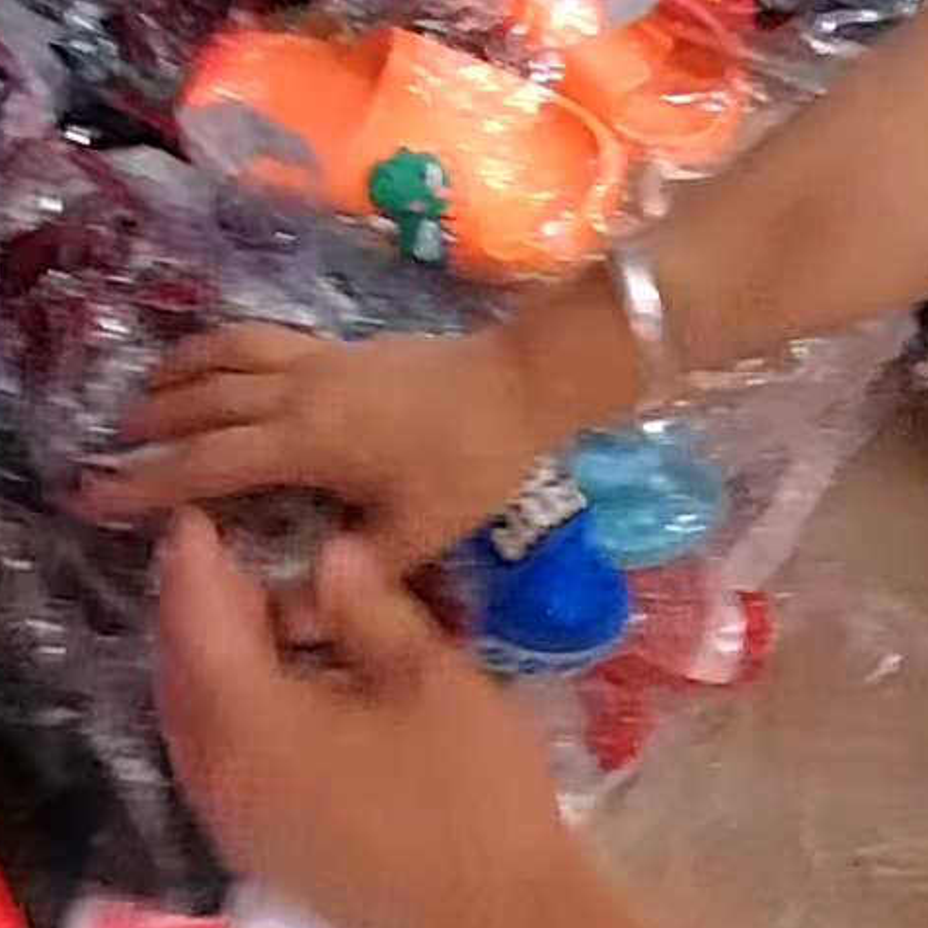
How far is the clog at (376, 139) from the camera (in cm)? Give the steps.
Opposite edges: (201, 52), (611, 226)
Real size ≈ 19.4 cm
Size in the image = √((611 - 201)² + (226 - 52)²) = 445 px
Focal length ≈ 1110 px
Distance from the camera = focal length · real size / size in the image = 1110 · 19.4 / 445 = 48.4 cm
